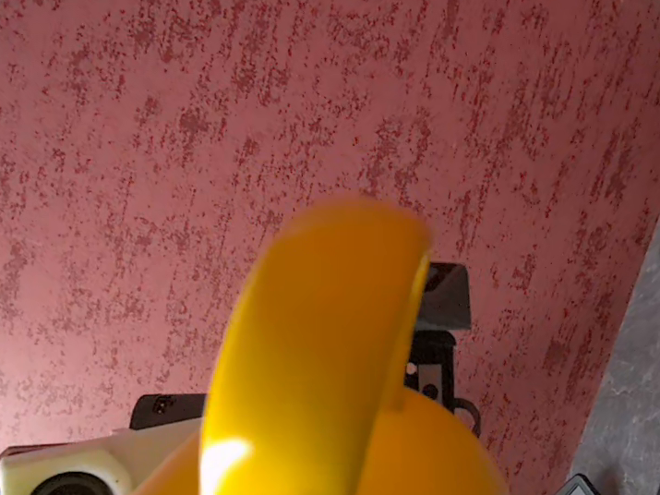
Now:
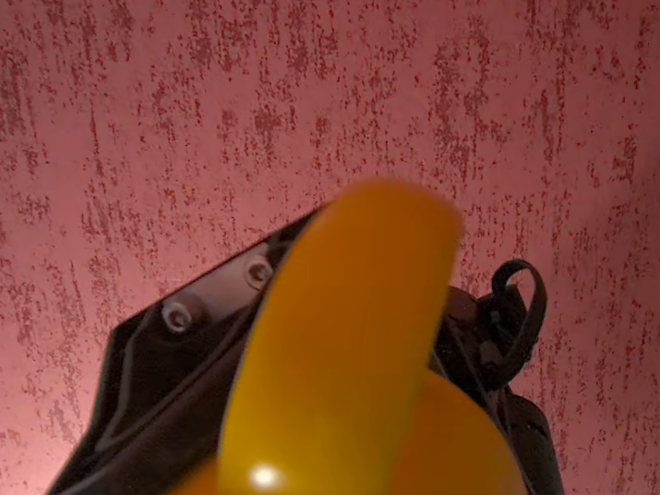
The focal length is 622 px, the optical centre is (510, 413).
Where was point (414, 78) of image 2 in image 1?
[354, 138]
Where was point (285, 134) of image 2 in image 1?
[209, 141]
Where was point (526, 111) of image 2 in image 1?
[449, 202]
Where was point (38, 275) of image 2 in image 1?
out of view
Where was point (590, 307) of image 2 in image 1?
[465, 392]
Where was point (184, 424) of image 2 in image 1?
moved
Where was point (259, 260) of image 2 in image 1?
moved
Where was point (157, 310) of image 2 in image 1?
moved
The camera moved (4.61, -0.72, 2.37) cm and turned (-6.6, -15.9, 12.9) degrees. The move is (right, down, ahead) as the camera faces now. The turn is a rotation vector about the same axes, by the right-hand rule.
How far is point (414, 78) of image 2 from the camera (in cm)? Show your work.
In image 1: (354, 138)
Lens distortion: small, but non-square pixels can throw off triangulation
Estimated depth: about 61.2 cm
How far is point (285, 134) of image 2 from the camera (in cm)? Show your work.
In image 1: (209, 141)
Lens distortion: small, but non-square pixels can throw off triangulation
Estimated depth: about 61.1 cm
